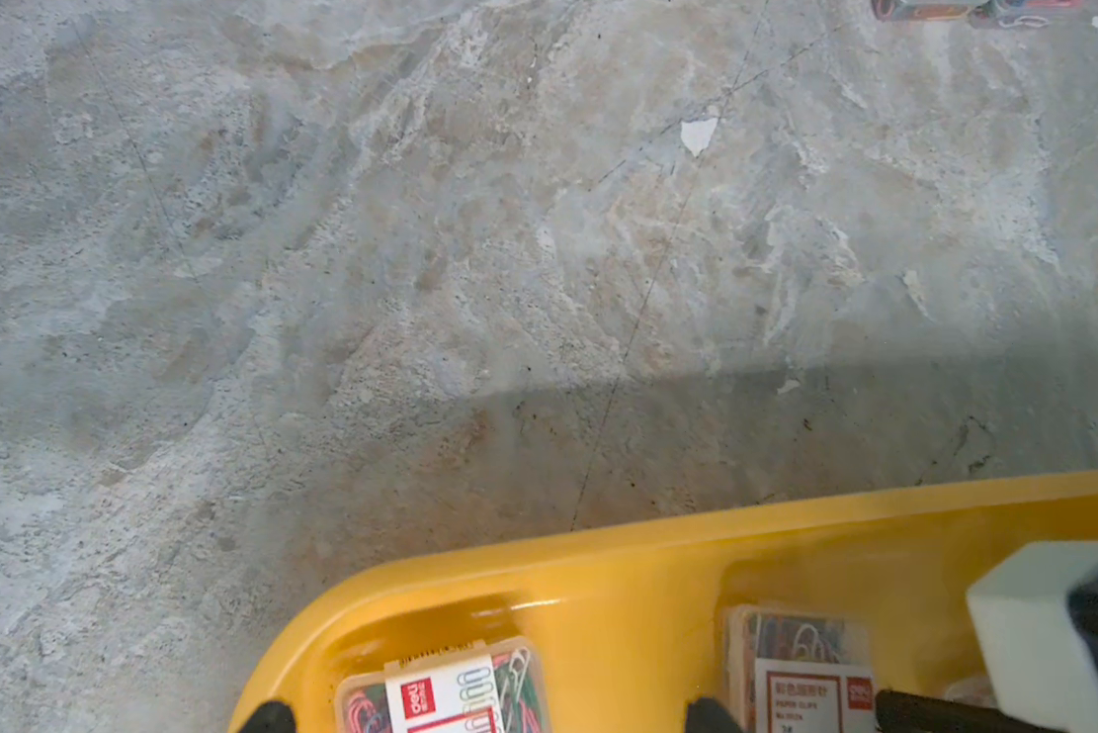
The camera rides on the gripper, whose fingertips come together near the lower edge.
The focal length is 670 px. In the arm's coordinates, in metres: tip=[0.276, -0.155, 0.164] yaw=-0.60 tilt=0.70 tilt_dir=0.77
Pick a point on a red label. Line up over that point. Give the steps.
Red label: pixel (416, 695)
Where the gripper would land: (420, 588)
Error right in the picture ≈ -0.002 m
Error up in the picture ≈ -0.028 m
Picture right, in the arm's axes = (cos(yaw), sin(yaw)) = (cos(-0.60), sin(-0.60)) = (0.825, -0.565)
Picture up, in the arm's axes = (-sin(yaw), cos(yaw)) = (0.565, 0.825)
Move = error right × picture right + error up × picture up = -0.002 × (0.825, -0.565) + (-0.028) × (0.565, 0.825) = (-0.017, -0.022) m
Target = tip + move = (0.276, -0.155) + (-0.017, -0.022) = (0.259, -0.177) m
Length of the move = √((-0.017)² + (-0.022)²) = 0.028 m
Already lined up (within 0.02 m)? 0.028 ≥ 0.02, so no
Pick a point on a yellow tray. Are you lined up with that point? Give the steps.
Yellow tray: pixel (614, 596)
Where the gripper would land: (420, 588)
Error right in the picture ≈ 0.074 m
Error up in the picture ≈ -0.005 m
Picture right, in the arm's axes = (cos(yaw), sin(yaw)) = (cos(-0.60), sin(-0.60)) = (0.825, -0.565)
Picture up, in the arm's axes = (-sin(yaw), cos(yaw)) = (0.565, 0.825)
Move = error right × picture right + error up × picture up = 0.074 × (0.825, -0.565) + (-0.005) × (0.565, 0.825) = (0.058, -0.046) m
Target = tip + move = (0.276, -0.155) + (0.058, -0.046) = (0.334, -0.201) m
Length of the move = √(0.058² + (-0.046)²) = 0.074 m
Lined up (within 0.02 m)? 0.074 ≥ 0.02, so no
